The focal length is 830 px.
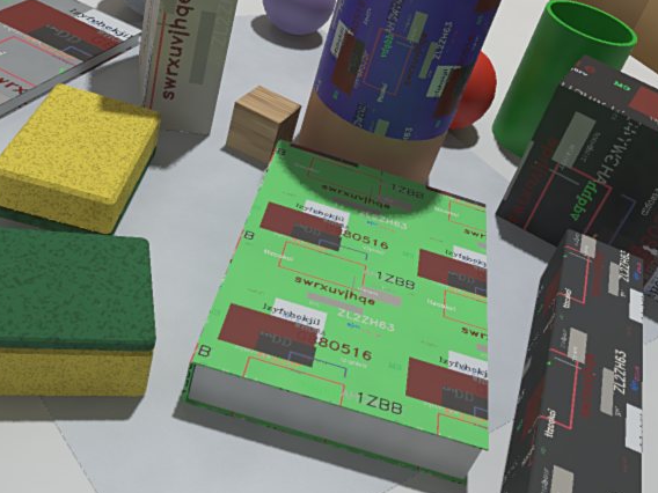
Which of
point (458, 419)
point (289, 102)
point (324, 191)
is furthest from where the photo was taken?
point (289, 102)

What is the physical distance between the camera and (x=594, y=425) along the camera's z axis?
0.343 meters

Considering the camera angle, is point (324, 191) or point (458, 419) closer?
point (458, 419)

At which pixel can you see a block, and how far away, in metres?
(262, 123), 0.484 metres

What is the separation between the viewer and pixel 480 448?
13.18 inches

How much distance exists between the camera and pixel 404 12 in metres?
0.435

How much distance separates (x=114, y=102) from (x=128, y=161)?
0.055m

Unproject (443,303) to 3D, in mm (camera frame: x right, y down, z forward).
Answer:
(55, 28, 399)

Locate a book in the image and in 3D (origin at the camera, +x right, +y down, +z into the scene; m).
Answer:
[353,316], at (0.011, 0.032, 0.375)

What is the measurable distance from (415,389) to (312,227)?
0.354 ft

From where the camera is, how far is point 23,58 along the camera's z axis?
1.634 feet

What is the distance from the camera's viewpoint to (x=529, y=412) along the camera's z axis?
35.9 centimetres

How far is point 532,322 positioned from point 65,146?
258 mm

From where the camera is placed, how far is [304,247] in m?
0.404

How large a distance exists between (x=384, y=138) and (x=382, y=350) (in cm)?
15.9

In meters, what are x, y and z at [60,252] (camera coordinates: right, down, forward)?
(-0.111, 0.003, 0.344)

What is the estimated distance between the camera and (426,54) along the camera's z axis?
44.8 cm

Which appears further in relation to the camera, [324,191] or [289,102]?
[289,102]

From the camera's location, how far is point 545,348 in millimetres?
384
